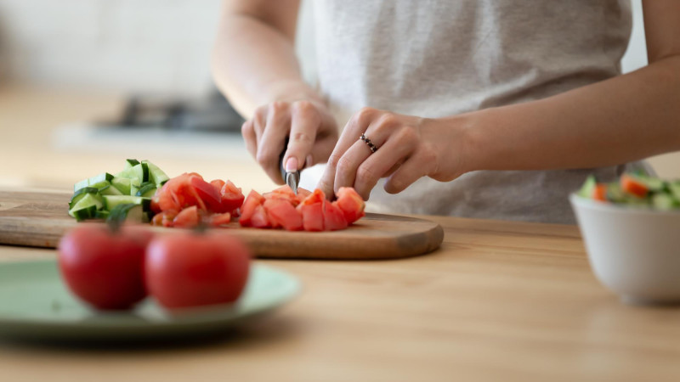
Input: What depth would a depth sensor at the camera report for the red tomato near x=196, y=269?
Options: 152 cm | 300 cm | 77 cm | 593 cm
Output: 77 cm
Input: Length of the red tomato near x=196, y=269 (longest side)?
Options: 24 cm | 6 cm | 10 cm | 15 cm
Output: 6 cm
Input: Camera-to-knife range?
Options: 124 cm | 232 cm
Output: 124 cm
